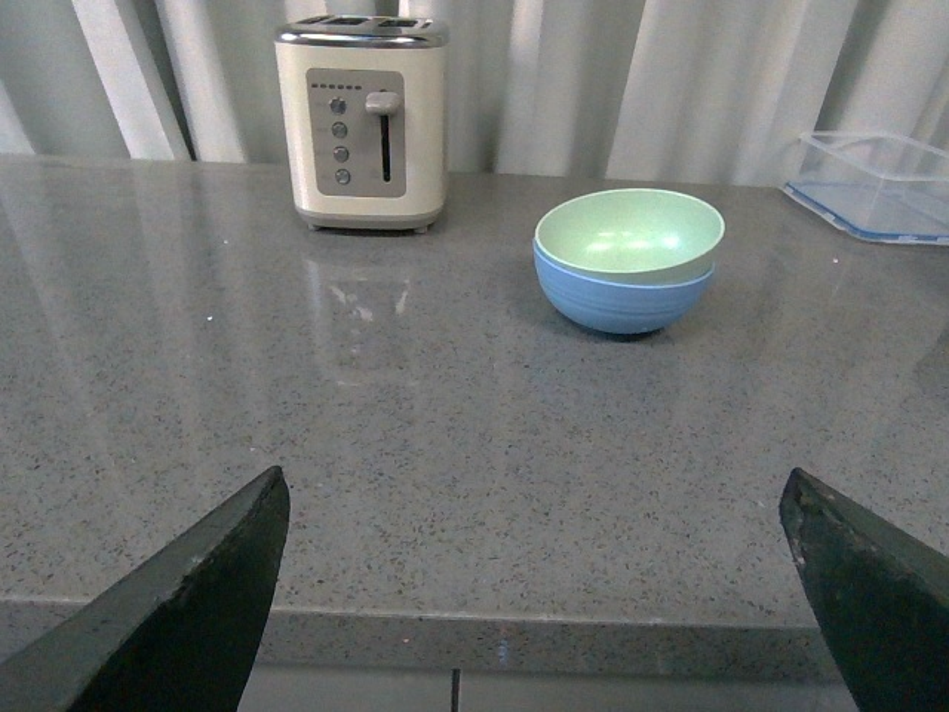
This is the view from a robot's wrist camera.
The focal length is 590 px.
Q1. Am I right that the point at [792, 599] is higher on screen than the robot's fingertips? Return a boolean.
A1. False.

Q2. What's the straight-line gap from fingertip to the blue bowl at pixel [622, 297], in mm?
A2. 315 mm.

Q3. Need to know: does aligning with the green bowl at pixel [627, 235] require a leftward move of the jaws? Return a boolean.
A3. False

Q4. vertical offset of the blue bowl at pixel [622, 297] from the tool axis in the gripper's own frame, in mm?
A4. 90 mm down.

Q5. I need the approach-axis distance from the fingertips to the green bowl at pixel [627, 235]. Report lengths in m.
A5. 0.398 m.

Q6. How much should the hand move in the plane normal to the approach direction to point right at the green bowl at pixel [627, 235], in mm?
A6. 119 mm to the right / 82 mm down.

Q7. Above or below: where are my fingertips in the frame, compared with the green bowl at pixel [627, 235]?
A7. Below.

